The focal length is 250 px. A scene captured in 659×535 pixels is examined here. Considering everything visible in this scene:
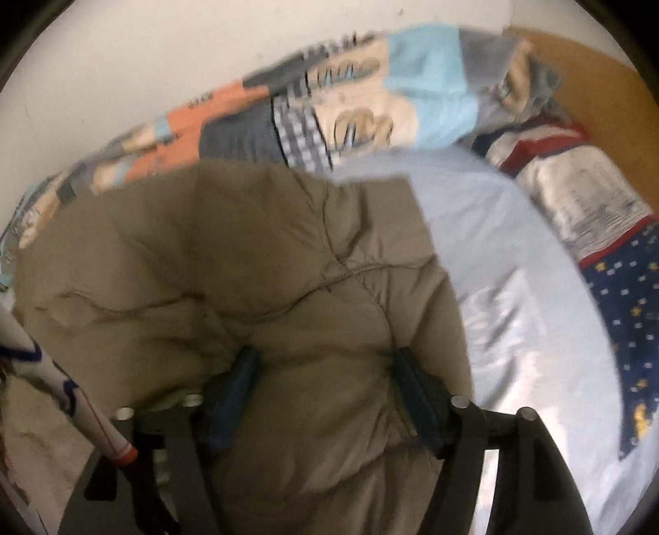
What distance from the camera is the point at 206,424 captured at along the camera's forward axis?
62 millimetres

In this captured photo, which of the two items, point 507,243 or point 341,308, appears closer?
point 341,308

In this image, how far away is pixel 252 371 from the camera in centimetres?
9.6

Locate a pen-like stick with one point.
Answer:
(83, 411)

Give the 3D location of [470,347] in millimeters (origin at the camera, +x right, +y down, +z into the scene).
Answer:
(110, 48, 166)

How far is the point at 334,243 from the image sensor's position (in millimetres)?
122

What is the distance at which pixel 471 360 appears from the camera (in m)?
0.16

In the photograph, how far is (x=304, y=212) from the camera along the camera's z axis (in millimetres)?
131

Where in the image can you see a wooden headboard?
(598, 81)

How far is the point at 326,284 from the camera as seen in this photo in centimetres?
11.9

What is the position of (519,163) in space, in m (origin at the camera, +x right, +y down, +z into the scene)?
(0.326, -0.202, 0.296)

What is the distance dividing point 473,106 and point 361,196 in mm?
333

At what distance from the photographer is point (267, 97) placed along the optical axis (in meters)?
0.34

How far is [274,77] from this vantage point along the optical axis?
0.33 m

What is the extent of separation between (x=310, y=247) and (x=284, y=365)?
57mm

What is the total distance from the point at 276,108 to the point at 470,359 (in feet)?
1.29

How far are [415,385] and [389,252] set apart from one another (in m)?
0.06

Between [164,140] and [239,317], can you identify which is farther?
[164,140]

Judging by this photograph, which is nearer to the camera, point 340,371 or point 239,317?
point 340,371
